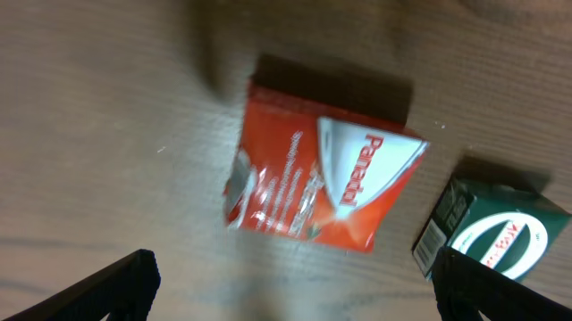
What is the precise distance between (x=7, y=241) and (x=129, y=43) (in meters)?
0.165

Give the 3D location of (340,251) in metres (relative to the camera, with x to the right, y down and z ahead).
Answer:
(0.036, 0.062, 0.201)

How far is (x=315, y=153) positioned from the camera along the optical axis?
128 millimetres

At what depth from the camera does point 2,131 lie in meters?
0.157

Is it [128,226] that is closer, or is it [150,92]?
[150,92]

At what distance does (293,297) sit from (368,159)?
0.468 ft

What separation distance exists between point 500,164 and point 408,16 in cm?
10.6

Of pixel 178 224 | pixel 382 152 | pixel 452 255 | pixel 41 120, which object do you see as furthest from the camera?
pixel 178 224

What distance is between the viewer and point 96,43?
137mm

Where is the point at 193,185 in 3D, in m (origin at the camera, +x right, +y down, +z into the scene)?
(-0.057, 0.014, 0.174)

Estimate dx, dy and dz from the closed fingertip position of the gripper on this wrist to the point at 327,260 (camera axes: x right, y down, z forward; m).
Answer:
(0.029, 0.037, 0.109)

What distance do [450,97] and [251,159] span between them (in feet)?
0.358

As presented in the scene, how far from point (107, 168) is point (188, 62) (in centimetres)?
8.1

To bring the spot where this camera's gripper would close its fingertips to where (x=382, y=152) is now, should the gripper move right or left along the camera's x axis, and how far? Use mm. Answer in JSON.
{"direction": "right", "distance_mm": 43}

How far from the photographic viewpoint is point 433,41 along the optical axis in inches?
5.49

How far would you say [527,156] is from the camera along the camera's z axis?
0.169m

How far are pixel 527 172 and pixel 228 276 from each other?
8.16 inches

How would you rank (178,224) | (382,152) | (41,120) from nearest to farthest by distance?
(382,152) → (41,120) → (178,224)

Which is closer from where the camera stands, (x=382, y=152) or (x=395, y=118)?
(x=382, y=152)

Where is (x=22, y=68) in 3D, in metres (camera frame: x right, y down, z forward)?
(-0.131, -0.046, 0.142)

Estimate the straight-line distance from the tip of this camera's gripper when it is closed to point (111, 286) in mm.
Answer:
49

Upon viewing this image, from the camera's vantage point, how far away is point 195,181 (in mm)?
173

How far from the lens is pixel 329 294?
22.0cm

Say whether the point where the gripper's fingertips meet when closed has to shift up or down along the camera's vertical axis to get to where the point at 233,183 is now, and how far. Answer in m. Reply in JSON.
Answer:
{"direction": "up", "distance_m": 0.023}

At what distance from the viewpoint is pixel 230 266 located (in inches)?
8.09

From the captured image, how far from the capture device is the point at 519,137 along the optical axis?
0.163 meters

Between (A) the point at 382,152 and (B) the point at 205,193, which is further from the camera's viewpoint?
(B) the point at 205,193
